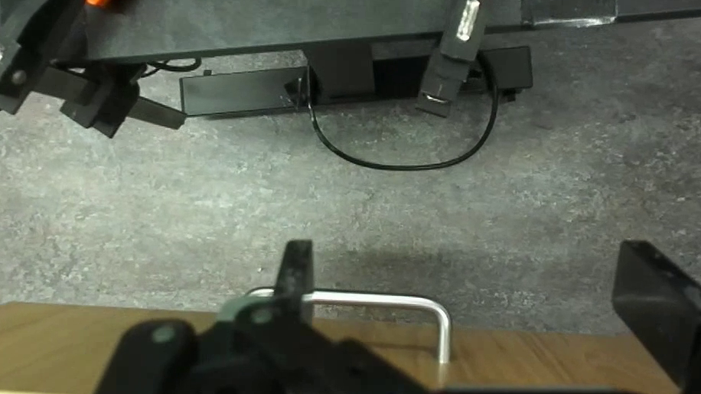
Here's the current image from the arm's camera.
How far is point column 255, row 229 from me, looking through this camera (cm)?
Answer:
Its depth is about 108.3 cm.
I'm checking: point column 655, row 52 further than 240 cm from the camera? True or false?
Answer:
false
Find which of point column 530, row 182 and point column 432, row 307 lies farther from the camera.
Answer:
The farther one is point column 530, row 182.
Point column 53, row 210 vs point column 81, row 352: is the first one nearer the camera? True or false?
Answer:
false
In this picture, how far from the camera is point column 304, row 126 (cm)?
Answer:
Maybe 106.8 cm.
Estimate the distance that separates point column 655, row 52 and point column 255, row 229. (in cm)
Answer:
Roughly 79.5 cm in a straight line.
